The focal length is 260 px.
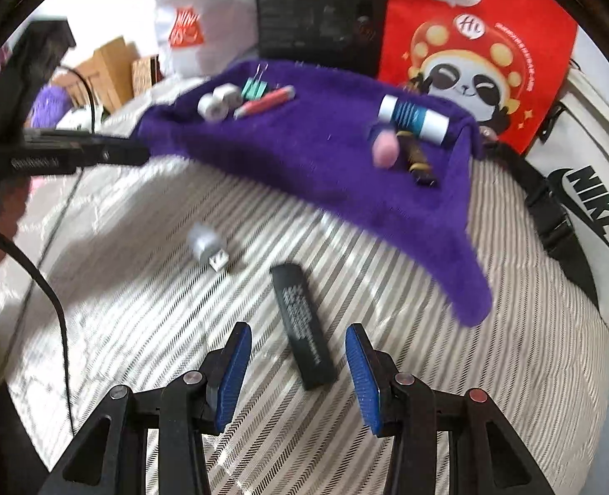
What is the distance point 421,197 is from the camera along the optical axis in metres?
0.200

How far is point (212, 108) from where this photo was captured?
25.0 centimetres

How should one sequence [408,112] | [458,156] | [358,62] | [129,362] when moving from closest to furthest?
[129,362] → [458,156] → [408,112] → [358,62]

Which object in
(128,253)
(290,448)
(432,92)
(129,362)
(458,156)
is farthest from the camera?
(432,92)

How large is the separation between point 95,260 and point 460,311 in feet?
0.974

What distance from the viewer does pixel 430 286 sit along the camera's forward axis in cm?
16.1

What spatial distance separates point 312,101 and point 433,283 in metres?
0.256

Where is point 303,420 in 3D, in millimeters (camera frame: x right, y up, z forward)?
(0, -95, 118)

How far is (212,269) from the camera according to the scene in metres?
0.170

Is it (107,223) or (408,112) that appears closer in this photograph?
(107,223)

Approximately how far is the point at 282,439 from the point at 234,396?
6.8 centimetres

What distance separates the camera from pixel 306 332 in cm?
13.8

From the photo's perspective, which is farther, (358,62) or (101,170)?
(358,62)

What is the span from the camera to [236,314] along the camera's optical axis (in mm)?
153

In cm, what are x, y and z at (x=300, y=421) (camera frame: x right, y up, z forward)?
(-0.2, -9.6, 11.8)

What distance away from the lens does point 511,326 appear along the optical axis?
143 millimetres

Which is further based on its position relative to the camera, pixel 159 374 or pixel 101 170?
pixel 101 170

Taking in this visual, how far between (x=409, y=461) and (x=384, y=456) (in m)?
0.097

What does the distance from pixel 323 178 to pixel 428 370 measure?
142 millimetres

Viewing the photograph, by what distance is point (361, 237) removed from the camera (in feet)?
0.596

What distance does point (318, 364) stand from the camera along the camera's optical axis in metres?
0.128

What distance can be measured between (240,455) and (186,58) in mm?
537

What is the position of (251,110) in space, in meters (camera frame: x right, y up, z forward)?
(-0.060, 0.161, 0.263)
